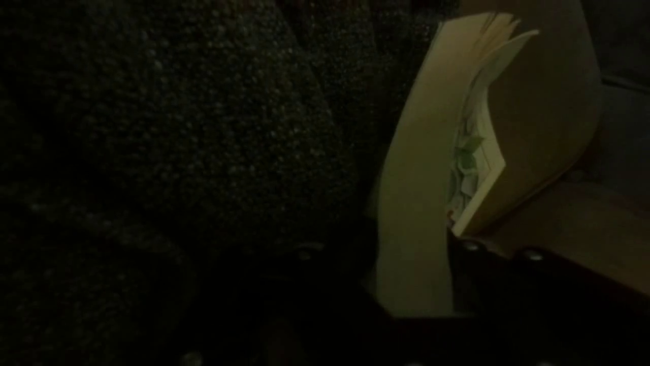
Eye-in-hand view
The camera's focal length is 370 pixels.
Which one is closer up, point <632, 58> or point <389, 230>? Point <389, 230>.
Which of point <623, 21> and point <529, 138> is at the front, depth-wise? Point <529, 138>.
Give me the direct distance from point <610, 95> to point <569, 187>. 12.1 cm.
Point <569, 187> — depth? 37.1 cm.
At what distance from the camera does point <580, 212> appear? 35.8 cm.
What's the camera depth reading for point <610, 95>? 40.1 cm.
